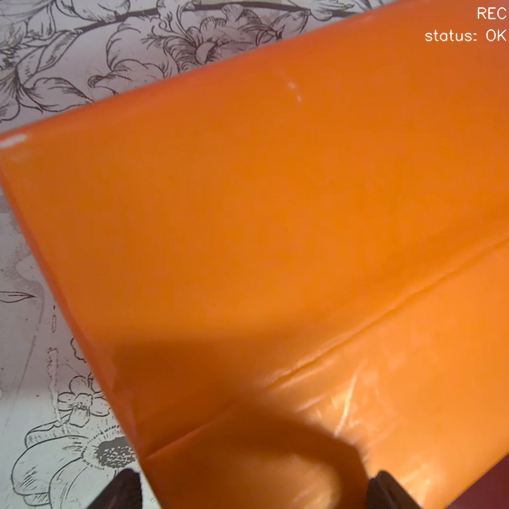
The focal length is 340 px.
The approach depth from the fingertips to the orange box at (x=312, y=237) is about 29 millimetres.
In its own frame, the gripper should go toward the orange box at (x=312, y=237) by 16 millimetres right and 59 millimetres up.
